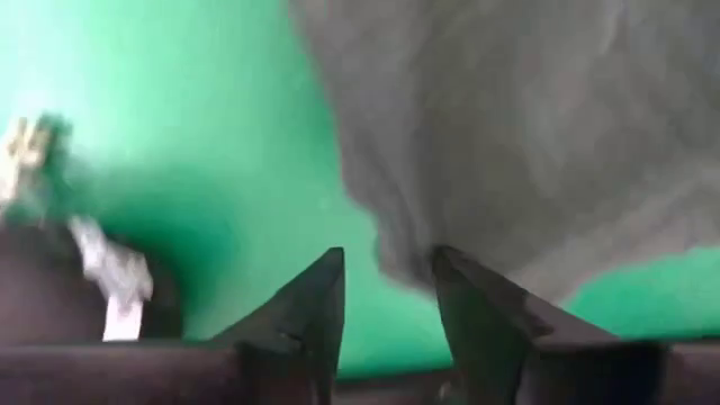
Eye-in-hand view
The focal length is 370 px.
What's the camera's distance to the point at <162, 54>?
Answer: 0.164 m
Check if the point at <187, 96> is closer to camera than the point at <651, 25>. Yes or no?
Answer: no
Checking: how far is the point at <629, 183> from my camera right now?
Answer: 0.163 m
